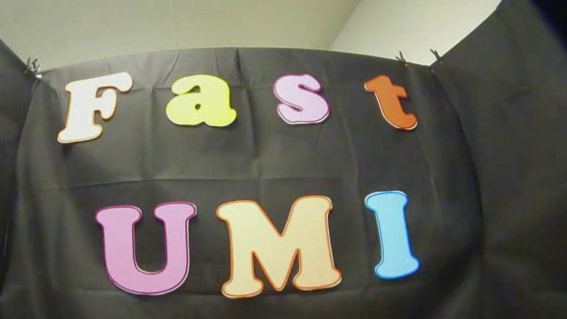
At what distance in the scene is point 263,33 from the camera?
2.327 meters

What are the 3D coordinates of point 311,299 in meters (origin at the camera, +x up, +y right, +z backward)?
(-0.399, 0.100, -0.751)

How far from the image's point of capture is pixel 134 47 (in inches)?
85.57

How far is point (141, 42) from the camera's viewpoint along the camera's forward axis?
2.152 meters

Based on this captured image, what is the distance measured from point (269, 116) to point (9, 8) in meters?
2.081

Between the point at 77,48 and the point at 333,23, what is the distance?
2.020m

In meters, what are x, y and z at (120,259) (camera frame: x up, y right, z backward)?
(-0.308, -0.434, -0.717)

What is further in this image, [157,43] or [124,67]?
[157,43]

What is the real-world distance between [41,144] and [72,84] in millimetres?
308

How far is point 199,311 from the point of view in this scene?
0.695 meters

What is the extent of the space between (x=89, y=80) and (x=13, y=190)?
1.831 ft

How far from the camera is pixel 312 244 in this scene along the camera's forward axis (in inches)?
31.94

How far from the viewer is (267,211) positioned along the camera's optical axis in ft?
2.751

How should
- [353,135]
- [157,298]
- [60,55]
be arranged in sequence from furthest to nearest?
[60,55], [353,135], [157,298]

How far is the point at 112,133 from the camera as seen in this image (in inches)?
35.22

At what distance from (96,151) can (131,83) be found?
325mm

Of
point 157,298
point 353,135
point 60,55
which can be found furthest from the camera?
point 60,55

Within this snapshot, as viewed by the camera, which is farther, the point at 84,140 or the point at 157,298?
the point at 84,140

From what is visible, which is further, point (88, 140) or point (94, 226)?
point (88, 140)

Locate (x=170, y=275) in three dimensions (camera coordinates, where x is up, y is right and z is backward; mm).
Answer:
(-344, -283, -721)

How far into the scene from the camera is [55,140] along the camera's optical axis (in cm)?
86.3

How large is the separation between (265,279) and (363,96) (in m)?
0.759

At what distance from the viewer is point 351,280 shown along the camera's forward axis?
0.794 m
